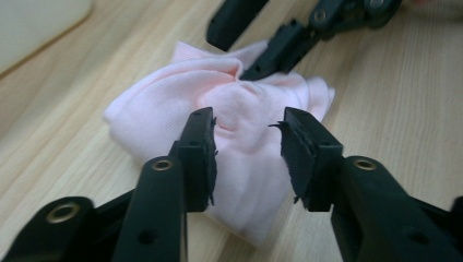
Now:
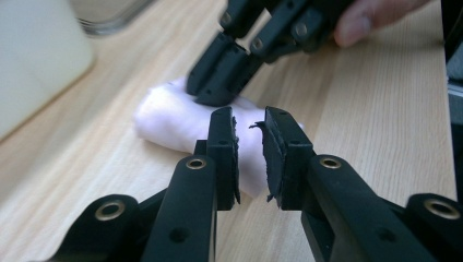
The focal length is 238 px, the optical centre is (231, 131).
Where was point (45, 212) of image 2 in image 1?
[35, 172]
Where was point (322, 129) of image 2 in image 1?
[346, 103]
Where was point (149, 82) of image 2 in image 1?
[155, 37]
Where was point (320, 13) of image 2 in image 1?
moved
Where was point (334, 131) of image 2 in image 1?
[360, 105]
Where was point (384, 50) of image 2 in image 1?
[414, 24]
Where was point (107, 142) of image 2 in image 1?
[107, 99]
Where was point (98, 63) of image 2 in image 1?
[96, 11]
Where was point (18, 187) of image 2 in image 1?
[1, 142]
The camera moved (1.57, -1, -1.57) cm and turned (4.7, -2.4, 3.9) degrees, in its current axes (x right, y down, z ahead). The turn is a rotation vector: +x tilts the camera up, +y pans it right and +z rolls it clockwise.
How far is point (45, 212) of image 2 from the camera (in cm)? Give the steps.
Match in image 1: (35, 172)
Lens distortion: small
Corrected for the turn = (35, 172) rotated by (-4.7, 2.4, -3.9) degrees = (51, 204)
Shift in y = 204 - 212 = -8 px, too small to triangulate
Depth by eye ≈ 13.5 cm
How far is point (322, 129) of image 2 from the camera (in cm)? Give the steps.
Match in image 1: (346, 103)
Lens distortion: small
Corrected for the turn = (346, 103) rotated by (-4.7, 2.4, -3.9) degrees = (356, 114)
Shift in x = 356 - 322 = 34 px
Pixels from centre = 356 - 231 = 125 px
Depth = (focal length · move right - pixels from centre · move ahead) / shift = (238 · 1.57 - 125 · (-1.57)) / 34 = (373.66 - (-196.25)) / 34 = 569.91 / 34 = 16.8 cm
